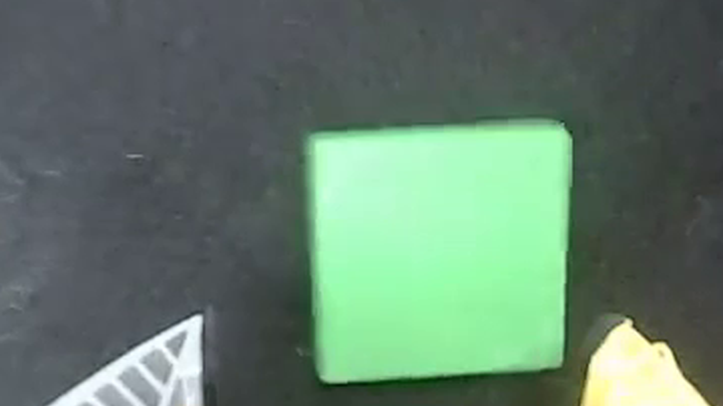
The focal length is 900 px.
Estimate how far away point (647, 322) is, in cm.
14.8
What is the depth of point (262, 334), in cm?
14.5
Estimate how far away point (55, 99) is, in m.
0.137
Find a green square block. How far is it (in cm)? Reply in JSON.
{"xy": [438, 252], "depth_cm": 13.3}
